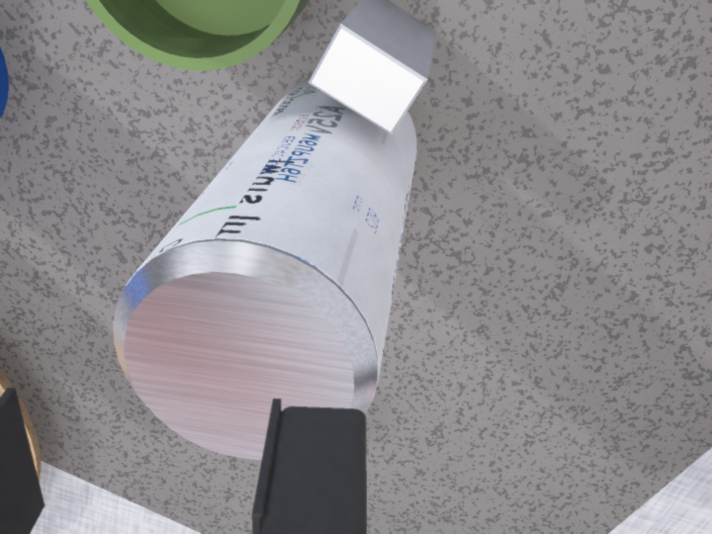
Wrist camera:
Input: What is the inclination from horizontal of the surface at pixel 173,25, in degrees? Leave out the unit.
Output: 87
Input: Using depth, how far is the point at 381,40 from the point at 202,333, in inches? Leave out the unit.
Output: 4
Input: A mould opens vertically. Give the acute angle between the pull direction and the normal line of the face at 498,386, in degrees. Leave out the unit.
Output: 0
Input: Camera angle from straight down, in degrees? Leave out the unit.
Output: 31
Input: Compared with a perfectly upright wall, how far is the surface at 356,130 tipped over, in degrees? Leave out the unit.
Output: 0
